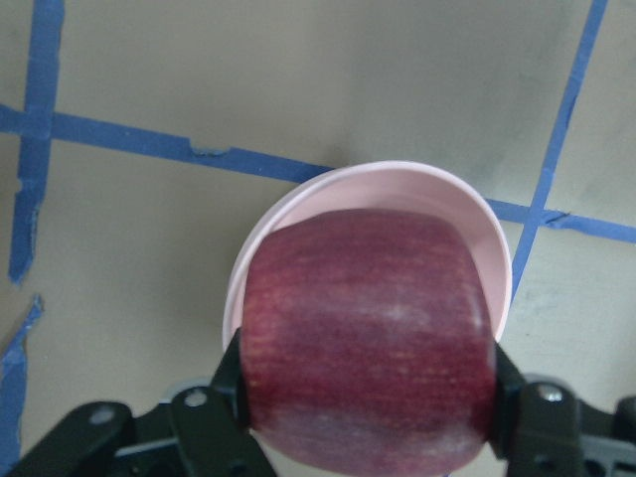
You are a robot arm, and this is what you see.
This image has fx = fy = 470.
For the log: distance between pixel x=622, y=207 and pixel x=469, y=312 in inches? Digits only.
8.7

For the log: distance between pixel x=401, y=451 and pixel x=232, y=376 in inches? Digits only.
1.9

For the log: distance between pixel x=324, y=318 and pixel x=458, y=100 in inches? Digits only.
6.0

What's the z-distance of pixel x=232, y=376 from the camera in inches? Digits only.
4.7

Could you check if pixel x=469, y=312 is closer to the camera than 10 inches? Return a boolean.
true

